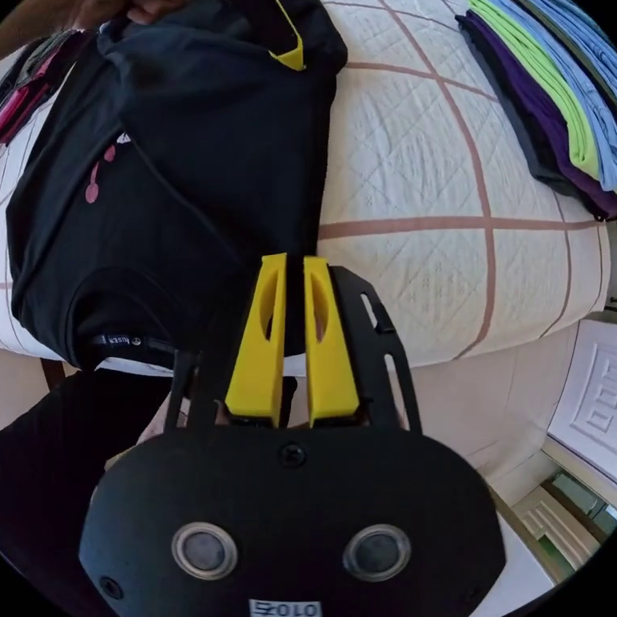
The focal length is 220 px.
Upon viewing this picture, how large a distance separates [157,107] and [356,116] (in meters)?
0.188

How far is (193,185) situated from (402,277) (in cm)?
18.2

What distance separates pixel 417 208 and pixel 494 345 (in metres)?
0.182

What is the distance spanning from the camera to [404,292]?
170mm

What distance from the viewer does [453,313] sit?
177 mm

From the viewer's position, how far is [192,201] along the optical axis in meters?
0.147

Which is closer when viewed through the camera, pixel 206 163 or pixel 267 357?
pixel 267 357

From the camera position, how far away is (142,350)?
17.7 cm

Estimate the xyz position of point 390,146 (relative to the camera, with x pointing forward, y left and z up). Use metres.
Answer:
(0.149, -0.071, 0.133)

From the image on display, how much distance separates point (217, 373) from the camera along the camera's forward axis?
6.8 cm

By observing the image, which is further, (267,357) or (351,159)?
(351,159)

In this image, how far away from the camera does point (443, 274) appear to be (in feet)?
0.551

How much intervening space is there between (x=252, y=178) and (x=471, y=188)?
19.4 cm

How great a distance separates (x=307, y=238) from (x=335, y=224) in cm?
2.5

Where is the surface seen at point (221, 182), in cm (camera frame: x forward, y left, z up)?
(14.6, 6.7, 9.6)

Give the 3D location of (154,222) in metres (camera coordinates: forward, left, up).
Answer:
(0.149, 0.127, 0.069)

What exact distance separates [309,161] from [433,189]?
0.107 metres

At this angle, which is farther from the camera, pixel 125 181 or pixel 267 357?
pixel 125 181

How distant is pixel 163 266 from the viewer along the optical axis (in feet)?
0.509

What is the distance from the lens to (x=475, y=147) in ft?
0.484

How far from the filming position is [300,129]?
0.138 meters
